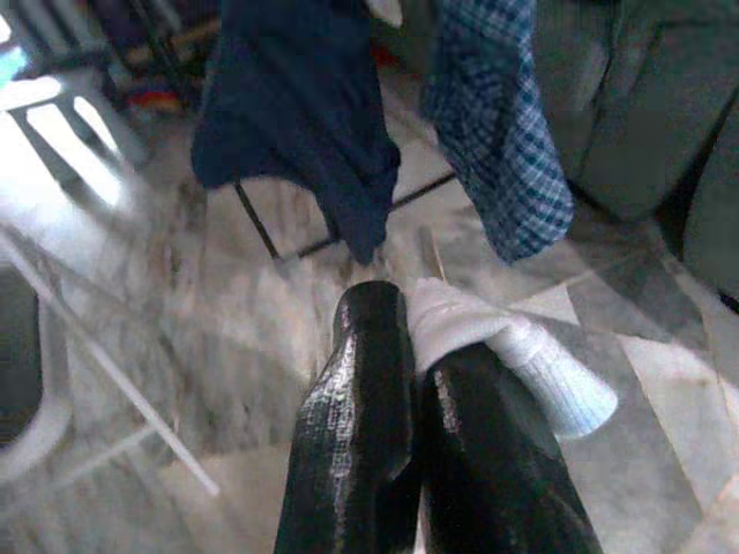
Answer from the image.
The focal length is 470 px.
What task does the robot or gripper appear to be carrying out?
It seems to be handling laundry, perhaps hanging it up on a rack or taking it down.

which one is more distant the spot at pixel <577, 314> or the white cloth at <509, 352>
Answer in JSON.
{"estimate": "spot at pixel <577, 314>"}

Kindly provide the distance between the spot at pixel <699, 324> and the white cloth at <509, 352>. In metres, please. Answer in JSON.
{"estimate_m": 0.951}

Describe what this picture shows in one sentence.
A black two-fingered gripper holds a small white cloth item above a patterned stone-like floor, with a dark blue cloth and a blue checked cloth hanging ahead of it.

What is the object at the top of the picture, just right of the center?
A blue and white checked cloth

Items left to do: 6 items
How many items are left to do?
There are 6 items left to do.

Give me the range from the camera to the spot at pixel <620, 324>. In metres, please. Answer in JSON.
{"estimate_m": 0.849}

